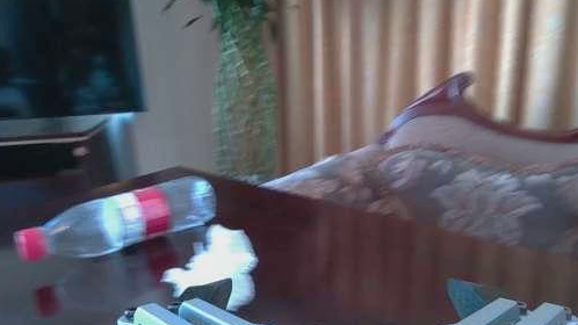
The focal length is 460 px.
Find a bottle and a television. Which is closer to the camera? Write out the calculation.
Bottle: pixel (98, 226), depth: about 48.3 cm
Television: pixel (43, 40), depth: about 214.6 cm
Depths: 48.3 < 214.6
Closer: bottle
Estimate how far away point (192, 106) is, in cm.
291.7
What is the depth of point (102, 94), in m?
2.30
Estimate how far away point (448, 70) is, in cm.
223.4
